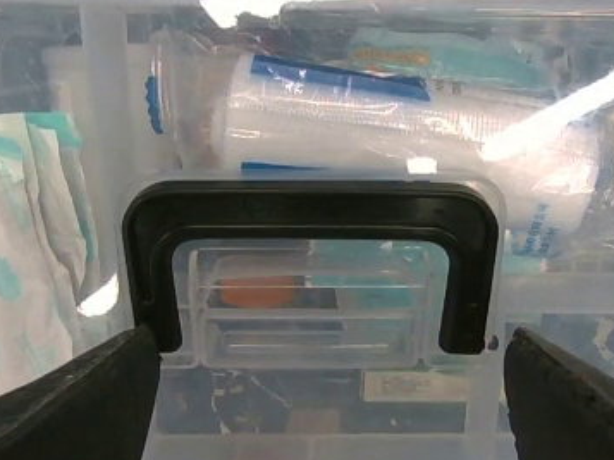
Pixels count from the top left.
If you traced a finger across the picture starting from its left side, would it hit the medicine kit at (334,166) after the dark handle at (169,214)?
yes
If the dark handle at (169,214) is going to bump into the medicine kit at (334,166) by moving sideways, it has to move which way in the picture, left or right?
right
